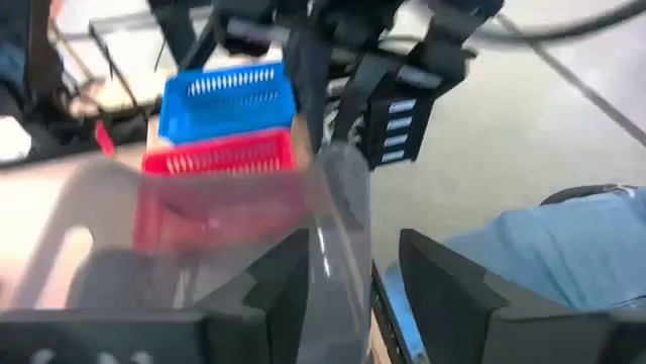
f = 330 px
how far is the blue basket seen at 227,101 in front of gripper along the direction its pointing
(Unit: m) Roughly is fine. around 0.36m
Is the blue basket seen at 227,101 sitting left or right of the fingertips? left
